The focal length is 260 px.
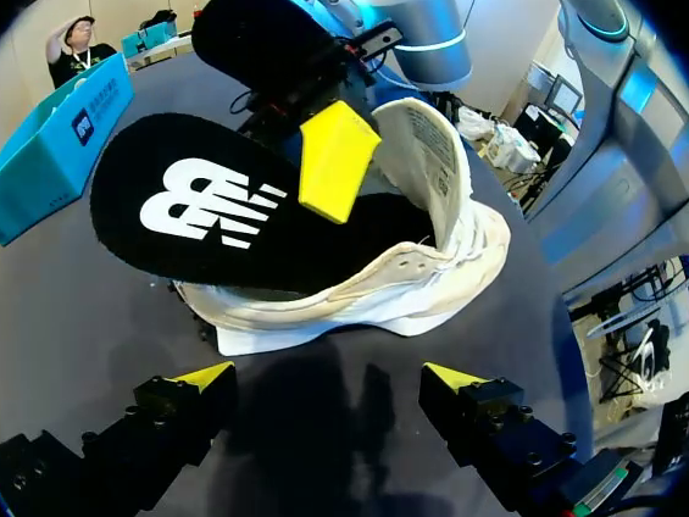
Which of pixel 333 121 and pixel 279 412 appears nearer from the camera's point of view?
pixel 333 121

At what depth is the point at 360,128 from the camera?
0.091 meters

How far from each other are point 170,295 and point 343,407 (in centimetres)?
17.8

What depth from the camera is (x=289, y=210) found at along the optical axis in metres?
0.094

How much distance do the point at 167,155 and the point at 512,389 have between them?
13.3cm

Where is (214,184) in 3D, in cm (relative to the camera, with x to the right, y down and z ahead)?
(-4.0, -2.3, 7.1)

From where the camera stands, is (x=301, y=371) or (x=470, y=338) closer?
(x=301, y=371)

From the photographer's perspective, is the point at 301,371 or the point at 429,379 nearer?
the point at 429,379

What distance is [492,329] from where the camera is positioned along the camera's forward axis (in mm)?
227

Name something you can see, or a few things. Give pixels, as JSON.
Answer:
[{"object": "shoe", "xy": [431, 263]}]

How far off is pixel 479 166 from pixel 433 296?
297mm

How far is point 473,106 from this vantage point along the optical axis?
2026mm

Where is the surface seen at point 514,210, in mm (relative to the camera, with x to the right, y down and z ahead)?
(257, -75, 325)

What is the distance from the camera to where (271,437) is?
155 millimetres

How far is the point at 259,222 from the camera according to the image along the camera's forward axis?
85mm

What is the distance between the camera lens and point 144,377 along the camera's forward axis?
15.3 centimetres

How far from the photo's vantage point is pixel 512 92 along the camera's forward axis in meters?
1.793

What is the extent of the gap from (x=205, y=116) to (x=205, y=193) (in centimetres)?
37.9
